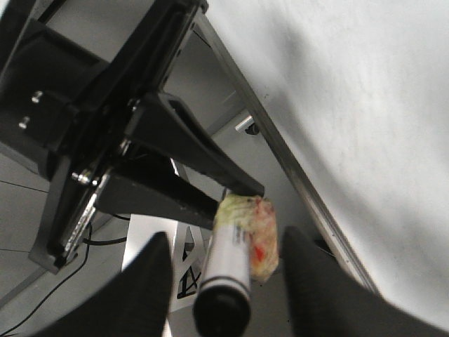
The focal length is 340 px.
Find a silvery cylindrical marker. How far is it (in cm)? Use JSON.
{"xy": [222, 310], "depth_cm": 9.0}
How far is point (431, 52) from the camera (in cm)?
14.2
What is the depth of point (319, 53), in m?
0.213
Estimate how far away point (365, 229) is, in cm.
21.4
